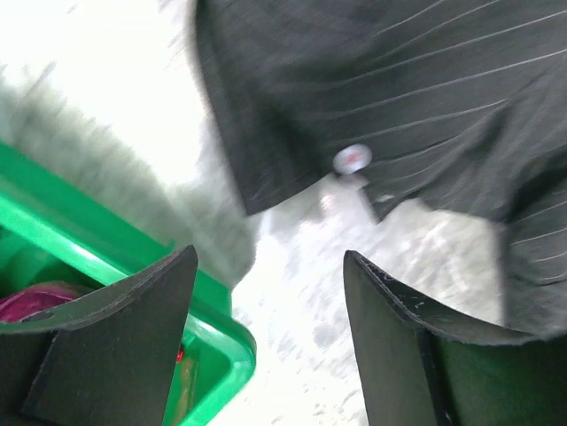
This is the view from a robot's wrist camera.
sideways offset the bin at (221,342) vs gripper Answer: left 2.2 centimetres
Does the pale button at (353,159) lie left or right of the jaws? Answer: right
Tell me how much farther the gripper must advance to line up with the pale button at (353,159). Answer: 3.2 centimetres
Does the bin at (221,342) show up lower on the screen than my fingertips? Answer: yes
